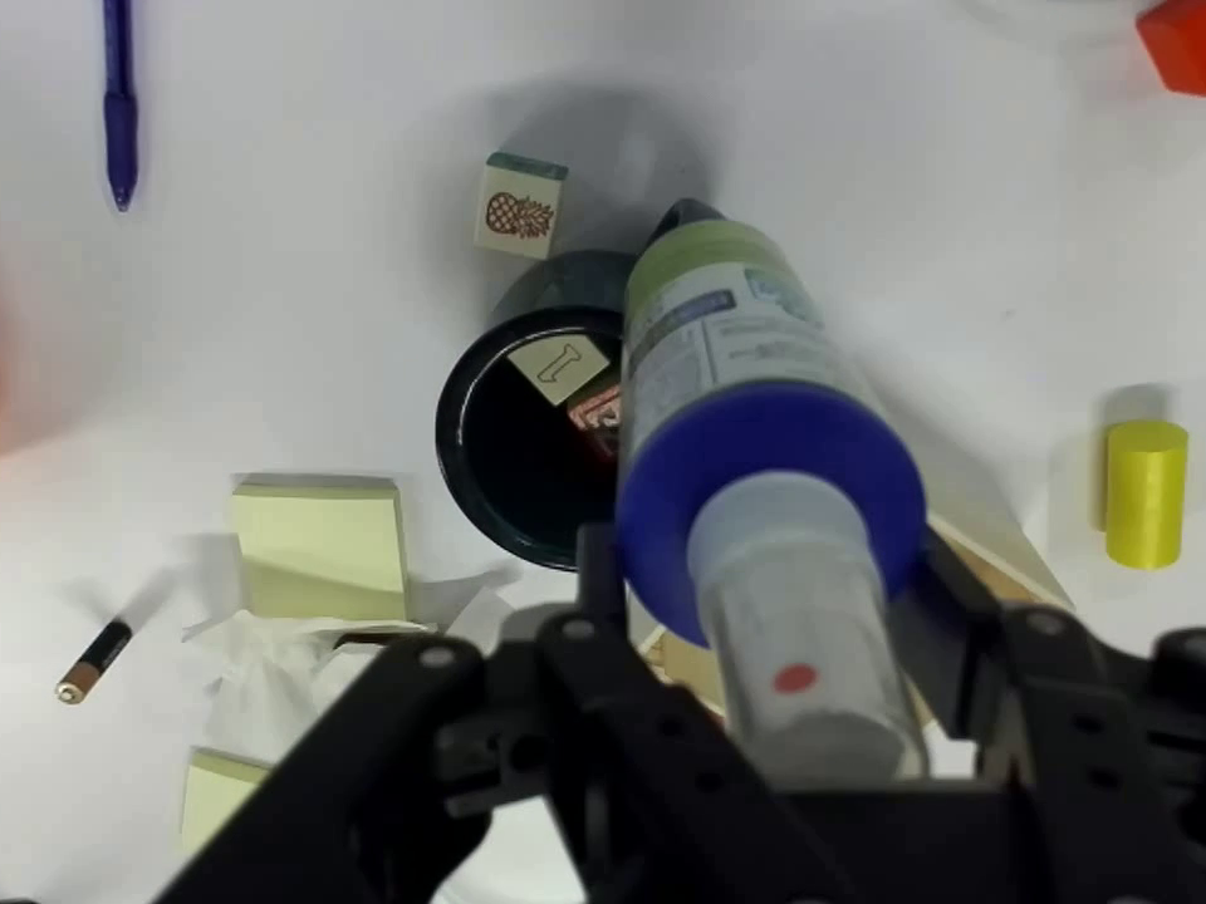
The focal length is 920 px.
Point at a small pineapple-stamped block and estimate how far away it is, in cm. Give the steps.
Position in the image: (519, 199)
Endpoints: (508, 251), (529, 158)
Size in pixels = sqrt((529 - 508)**2 + (251 - 158)**2) = 95 px
Real size ~ 3.6 cm
Depth = focal length * real size / size in pixels = 920 * 3.6 / 95 = 34.9 cm
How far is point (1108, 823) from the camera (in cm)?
8.0
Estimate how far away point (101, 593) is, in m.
0.48
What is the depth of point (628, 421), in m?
0.18
